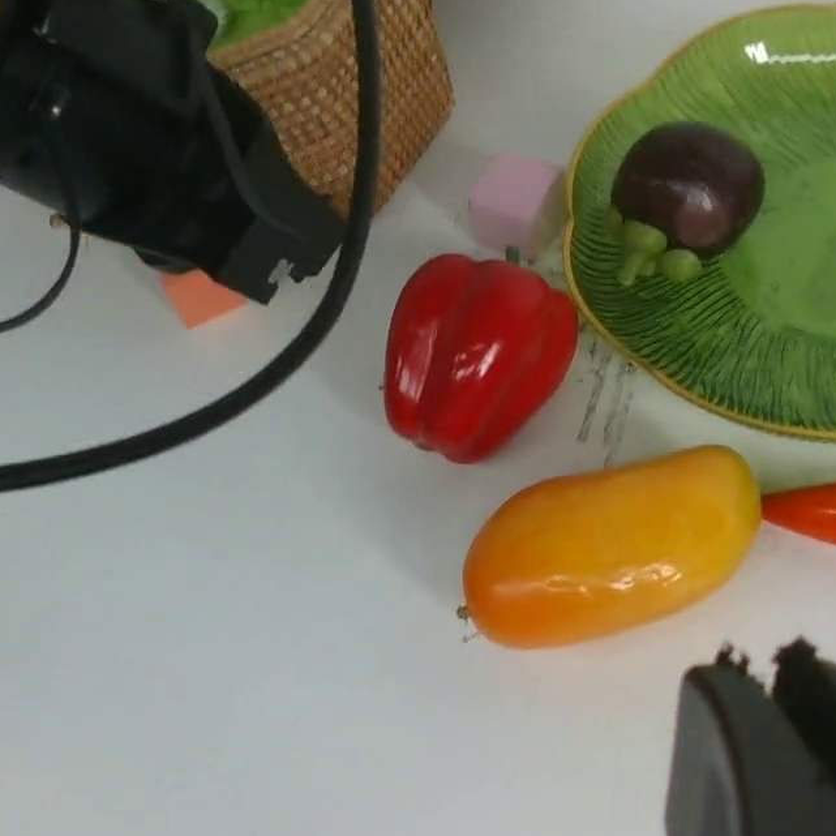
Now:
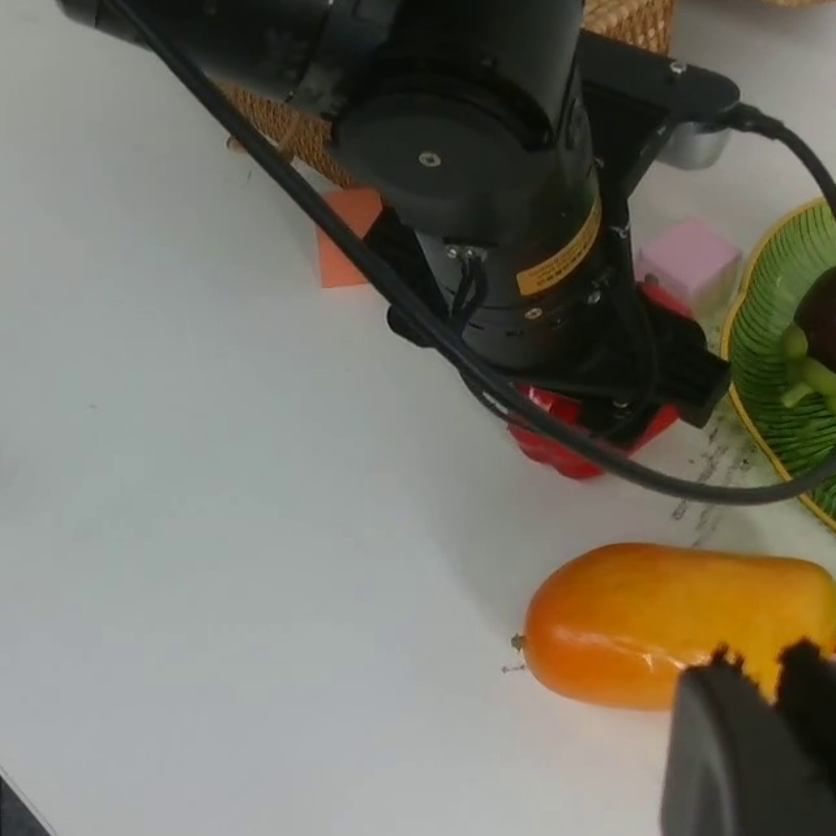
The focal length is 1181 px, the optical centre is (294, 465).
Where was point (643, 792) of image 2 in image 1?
[627, 715]
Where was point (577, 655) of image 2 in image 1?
[519, 607]
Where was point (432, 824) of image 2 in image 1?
[440, 813]
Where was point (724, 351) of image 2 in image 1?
[568, 269]
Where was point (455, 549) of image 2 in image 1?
[385, 540]
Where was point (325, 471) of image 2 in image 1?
[241, 506]
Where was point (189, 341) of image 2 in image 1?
[77, 422]
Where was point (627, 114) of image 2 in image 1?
moved
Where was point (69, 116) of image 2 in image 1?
out of view
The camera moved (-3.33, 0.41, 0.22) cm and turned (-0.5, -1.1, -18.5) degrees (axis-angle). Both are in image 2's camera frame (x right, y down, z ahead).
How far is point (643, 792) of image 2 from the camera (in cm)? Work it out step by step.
Match in image 1: (627, 715)
Lens distortion: small
Corrected for the turn = (627, 715) rotated by (0.5, 1.1, 18.5) degrees = (555, 802)
Shift in x = 555 - 643 = -88 px
Pixels from centre = 555 - 294 = 261 px
Depth = (focal length * move right - pixels from centre * move ahead) / shift = (1181 * (-3.33) - 261 * 0.22) / (-88) = (-3932.73 - 57.42) / (-88) = -3990.15 / (-88) = 45.3 cm
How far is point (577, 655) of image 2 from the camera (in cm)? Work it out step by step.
Match in image 1: (519, 607)
Lens distortion: small
Corrected for the turn = (519, 607) rotated by (0.5, 1.1, 18.5) degrees = (487, 665)
Shift in x = 487 - 577 = -90 px
Pixels from centre = 487 - 294 = 193 px
Depth = (focal length * move right - pixels from centre * move ahead) / shift = (1181 * (-3.33) - 193 * 0.22) / (-90) = (-3932.73 - 42.46) / (-90) = -3975.19 / (-90) = 44.2 cm
